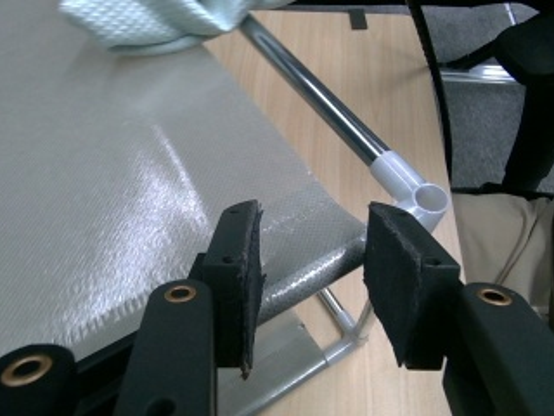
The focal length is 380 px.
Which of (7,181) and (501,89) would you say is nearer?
(7,181)

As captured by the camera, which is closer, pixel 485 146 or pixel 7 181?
pixel 7 181

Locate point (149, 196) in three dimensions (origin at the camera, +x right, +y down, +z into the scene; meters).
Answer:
(-0.068, -0.006, 0.202)

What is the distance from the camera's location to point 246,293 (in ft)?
0.263

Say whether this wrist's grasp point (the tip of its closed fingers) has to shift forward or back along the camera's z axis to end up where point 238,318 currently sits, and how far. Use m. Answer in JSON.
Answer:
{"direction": "back", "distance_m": 0.037}

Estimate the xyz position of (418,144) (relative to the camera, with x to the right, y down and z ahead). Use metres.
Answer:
(0.146, -0.065, 0.386)

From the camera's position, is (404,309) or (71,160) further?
(71,160)

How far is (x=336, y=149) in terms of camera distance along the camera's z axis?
1.268 feet

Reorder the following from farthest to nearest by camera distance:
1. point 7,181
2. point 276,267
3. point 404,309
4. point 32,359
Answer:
1. point 7,181
2. point 276,267
3. point 404,309
4. point 32,359

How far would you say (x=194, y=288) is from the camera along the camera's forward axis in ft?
0.236

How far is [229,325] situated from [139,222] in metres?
0.132

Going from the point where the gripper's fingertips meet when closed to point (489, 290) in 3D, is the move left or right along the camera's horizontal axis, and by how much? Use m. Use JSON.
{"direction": "right", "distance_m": 0.031}

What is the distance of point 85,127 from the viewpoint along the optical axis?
233mm

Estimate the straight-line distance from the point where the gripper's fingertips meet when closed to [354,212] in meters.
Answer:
0.242

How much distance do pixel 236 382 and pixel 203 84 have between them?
0.683ft

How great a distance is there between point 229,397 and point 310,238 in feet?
0.536

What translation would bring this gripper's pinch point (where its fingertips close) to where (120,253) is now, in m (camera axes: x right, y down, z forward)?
(-0.087, 0.015, 0.070)

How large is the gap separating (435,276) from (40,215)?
7.94 inches

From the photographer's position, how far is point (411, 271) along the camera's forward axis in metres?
0.077

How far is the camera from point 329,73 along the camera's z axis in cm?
44.8

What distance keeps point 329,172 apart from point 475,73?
1.242 metres

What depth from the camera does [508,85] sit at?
4.290 feet

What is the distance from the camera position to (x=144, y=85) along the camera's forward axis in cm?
24.6

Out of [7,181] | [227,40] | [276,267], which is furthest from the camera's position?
[227,40]

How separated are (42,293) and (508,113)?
1.429 meters

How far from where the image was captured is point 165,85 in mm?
243

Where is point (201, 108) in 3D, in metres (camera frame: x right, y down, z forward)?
(-0.046, -0.061, 0.231)
